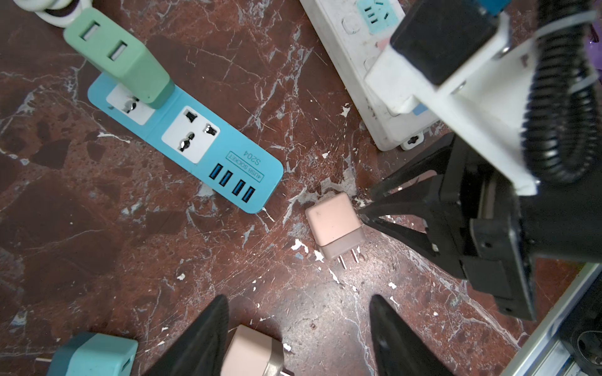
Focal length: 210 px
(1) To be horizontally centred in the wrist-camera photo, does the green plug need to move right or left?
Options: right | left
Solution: right
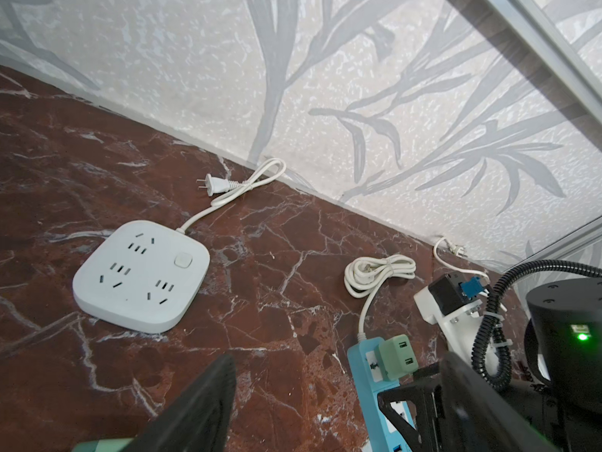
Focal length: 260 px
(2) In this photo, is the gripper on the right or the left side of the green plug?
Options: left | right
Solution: left
